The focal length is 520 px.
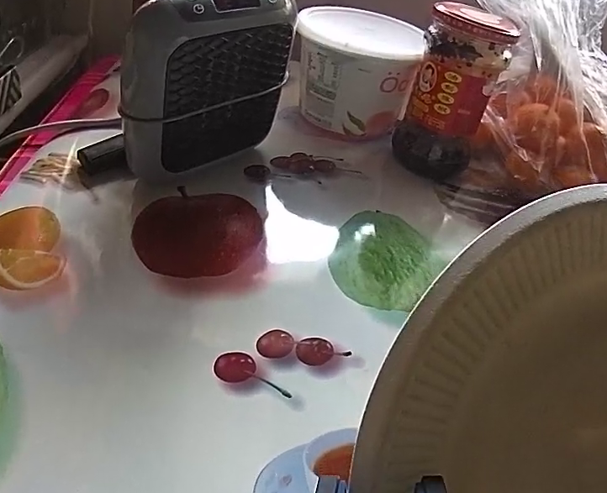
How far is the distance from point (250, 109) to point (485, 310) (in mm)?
263

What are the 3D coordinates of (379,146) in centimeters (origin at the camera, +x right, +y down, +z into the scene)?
(6.2, -8.6, 43.0)

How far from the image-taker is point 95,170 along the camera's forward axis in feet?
1.15

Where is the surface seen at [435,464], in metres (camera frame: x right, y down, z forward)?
(0.032, 0.054, 0.117)

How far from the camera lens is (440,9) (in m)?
0.33

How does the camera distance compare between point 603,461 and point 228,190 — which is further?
point 228,190

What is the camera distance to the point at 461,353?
0.12 m

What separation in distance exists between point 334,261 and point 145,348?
0.407ft

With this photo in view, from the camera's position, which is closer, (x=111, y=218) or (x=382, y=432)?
(x=382, y=432)

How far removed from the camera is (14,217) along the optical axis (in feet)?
1.03

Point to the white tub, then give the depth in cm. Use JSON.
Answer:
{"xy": [357, 71], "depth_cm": 38.4}

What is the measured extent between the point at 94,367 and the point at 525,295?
0.20 metres

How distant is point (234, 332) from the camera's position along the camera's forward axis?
26.6 cm

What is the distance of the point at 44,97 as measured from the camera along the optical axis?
0.51m

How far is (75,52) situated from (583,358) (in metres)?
0.64

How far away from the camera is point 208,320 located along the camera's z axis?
0.885 feet

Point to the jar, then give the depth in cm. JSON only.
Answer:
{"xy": [457, 82], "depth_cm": 35.0}

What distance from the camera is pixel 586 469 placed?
12.7cm

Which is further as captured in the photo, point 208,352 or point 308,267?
point 308,267
